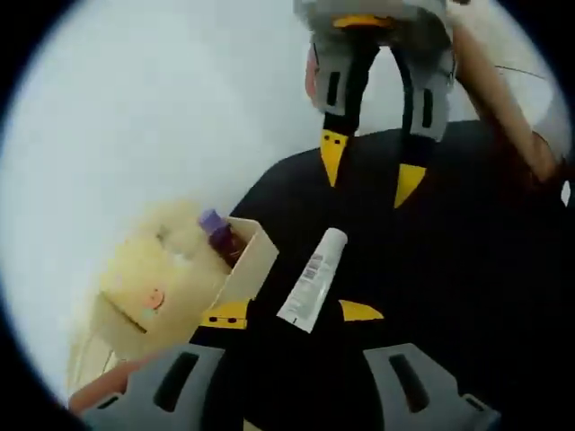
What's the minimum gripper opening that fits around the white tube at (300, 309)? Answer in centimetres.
Around 3.2 cm
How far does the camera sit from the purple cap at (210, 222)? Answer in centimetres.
Around 20.9 cm
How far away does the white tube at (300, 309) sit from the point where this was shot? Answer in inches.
Around 7.2 in
